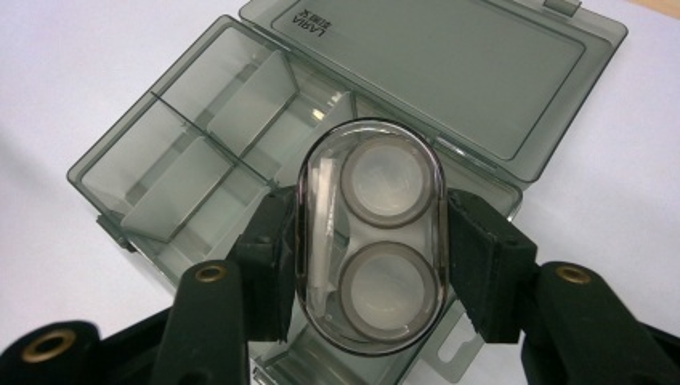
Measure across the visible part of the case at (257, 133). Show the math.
True size ≈ 30.7 cm
Edges: (70, 169), (603, 67)
Size in pixels = √((603 - 70)² + (169 - 67)²) = 543 px
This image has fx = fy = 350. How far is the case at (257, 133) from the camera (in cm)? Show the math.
Depth = focal length · true size / size in pixels = 350 · 30.7 / 543 = 19.8 cm
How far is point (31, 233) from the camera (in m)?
0.22
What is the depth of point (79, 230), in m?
0.22
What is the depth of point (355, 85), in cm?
18.5
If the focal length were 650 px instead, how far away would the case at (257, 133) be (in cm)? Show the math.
Depth = focal length · true size / size in pixels = 650 · 30.7 / 543 = 36.7 cm
